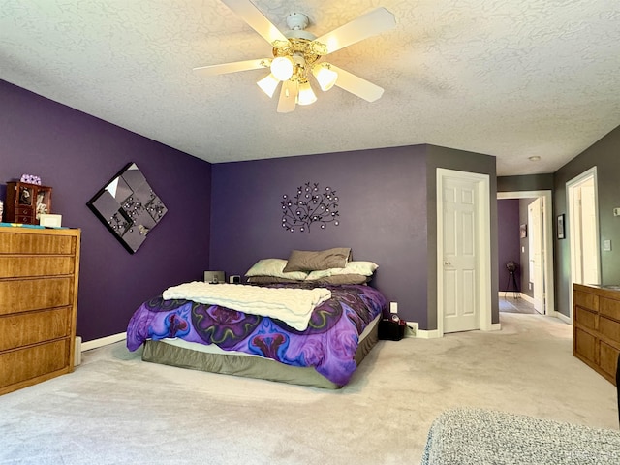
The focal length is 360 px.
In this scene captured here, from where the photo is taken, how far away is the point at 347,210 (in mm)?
4672

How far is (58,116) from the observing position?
128 inches

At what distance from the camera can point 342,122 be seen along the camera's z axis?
363cm

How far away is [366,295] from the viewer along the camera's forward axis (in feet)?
11.8

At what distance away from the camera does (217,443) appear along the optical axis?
5.97 ft

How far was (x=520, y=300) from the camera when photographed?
292 inches

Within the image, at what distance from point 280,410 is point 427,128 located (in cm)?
307

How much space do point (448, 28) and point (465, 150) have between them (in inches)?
108

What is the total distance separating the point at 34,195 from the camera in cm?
289

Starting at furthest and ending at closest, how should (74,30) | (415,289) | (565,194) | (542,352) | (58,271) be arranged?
(565,194) → (415,289) → (542,352) → (58,271) → (74,30)

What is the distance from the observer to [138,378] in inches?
106

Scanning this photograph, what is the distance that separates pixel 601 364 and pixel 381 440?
2274mm

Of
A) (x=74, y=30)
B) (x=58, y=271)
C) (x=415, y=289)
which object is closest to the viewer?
(x=74, y=30)

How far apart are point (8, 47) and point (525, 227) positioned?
8468 mm

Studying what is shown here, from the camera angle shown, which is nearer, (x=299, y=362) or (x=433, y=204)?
(x=299, y=362)

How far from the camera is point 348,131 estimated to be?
3.90m

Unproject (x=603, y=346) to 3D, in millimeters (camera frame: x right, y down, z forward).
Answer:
(2393, 930, 2904)

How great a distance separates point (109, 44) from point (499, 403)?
3415 mm

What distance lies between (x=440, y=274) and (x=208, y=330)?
111 inches

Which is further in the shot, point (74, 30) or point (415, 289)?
point (415, 289)

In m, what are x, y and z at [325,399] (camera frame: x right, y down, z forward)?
(0.11, 1.11, 2.36)

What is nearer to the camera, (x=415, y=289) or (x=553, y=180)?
(x=415, y=289)

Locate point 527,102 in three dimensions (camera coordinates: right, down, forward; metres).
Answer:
(1.87, -1.12, 3.05)
